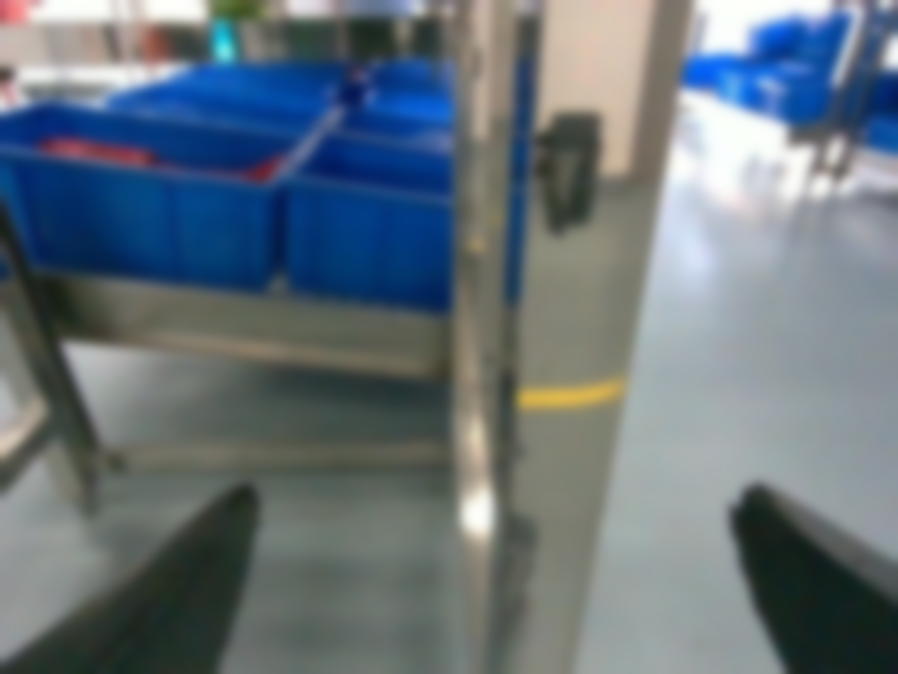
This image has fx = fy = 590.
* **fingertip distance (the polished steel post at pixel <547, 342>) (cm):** 9.4
